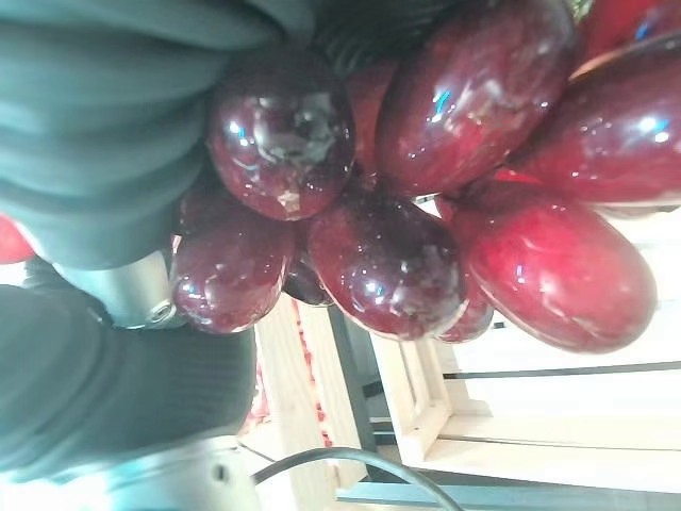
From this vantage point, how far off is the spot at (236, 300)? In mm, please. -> approximately 73 millimetres
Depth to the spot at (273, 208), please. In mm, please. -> approximately 66 millimetres
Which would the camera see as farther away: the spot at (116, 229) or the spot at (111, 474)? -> the spot at (111, 474)
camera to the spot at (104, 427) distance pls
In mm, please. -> approximately 110 millimetres
